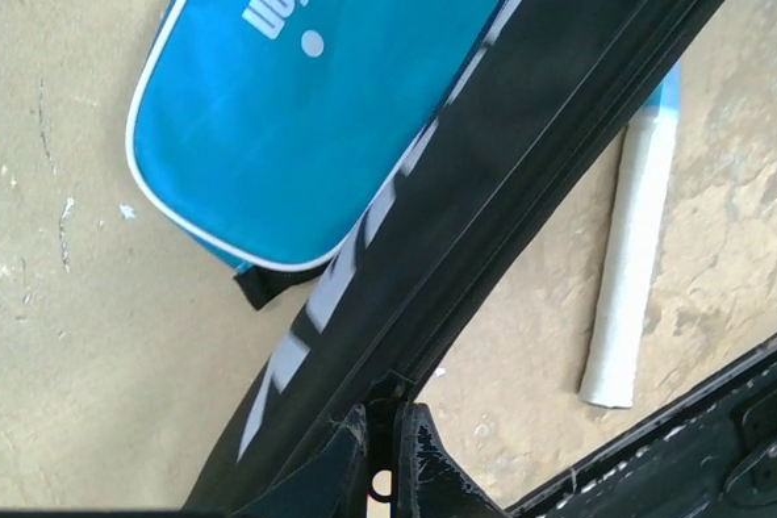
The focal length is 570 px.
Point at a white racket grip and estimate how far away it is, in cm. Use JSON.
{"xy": [652, 128], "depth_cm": 29.6}
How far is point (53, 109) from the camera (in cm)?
22.2
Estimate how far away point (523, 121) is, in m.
0.156
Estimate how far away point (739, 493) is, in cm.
38.5
